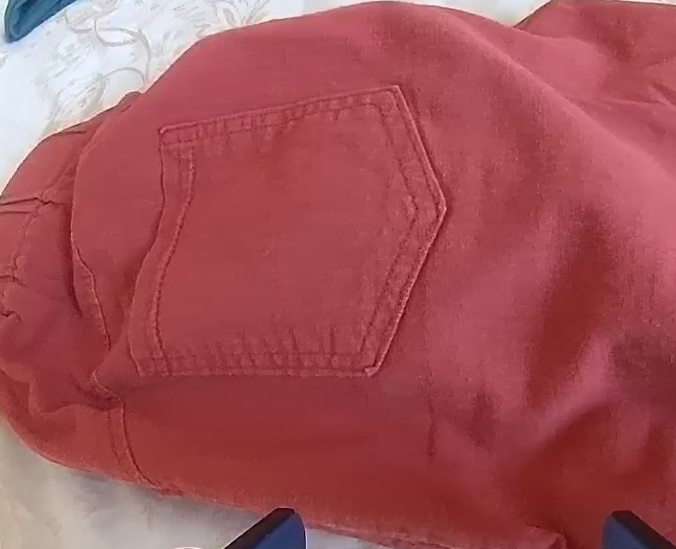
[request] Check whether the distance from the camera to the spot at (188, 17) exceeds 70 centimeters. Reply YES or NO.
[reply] NO
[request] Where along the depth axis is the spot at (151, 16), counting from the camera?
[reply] 39.0 centimeters
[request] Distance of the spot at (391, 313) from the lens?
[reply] 18.8 centimeters
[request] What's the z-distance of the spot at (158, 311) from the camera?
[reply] 22.6 centimeters
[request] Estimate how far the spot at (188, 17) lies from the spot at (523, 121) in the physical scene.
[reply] 26.6 centimeters
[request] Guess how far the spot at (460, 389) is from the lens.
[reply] 18.0 centimeters
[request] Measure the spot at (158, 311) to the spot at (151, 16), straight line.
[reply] 25.5 centimeters
